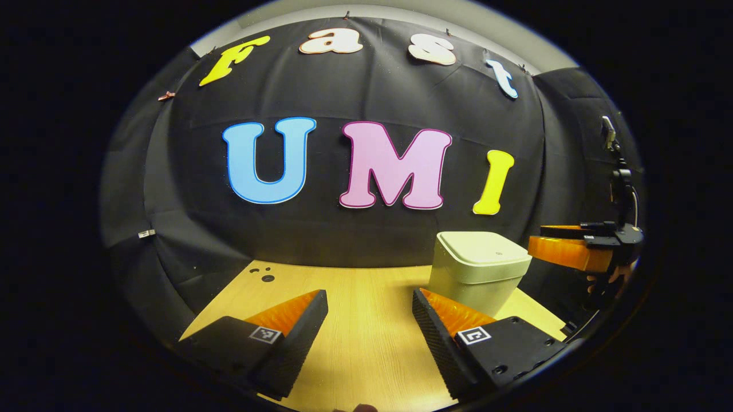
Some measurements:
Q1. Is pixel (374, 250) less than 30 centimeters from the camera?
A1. no

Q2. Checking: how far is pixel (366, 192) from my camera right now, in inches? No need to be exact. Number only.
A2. 22

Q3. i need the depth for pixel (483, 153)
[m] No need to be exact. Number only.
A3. 0.57

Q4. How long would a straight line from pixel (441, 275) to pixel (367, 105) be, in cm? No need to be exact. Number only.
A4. 59

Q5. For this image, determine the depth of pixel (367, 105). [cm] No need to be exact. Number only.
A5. 48

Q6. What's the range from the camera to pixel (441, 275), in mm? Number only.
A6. 391

